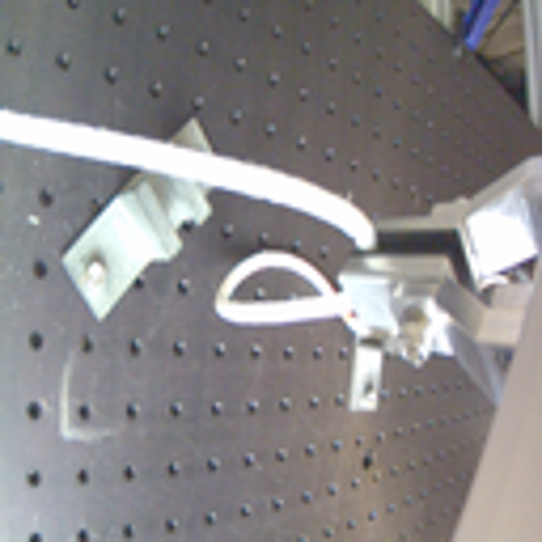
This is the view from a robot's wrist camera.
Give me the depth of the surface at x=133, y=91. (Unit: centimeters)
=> 21 centimeters.
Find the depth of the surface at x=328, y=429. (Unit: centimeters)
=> 30 centimeters.
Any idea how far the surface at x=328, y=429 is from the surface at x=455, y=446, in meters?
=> 0.19 meters.
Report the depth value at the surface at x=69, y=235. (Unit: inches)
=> 8 inches.
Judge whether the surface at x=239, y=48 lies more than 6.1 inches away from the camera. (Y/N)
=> Y.
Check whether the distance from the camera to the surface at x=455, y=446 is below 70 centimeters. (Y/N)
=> Y.
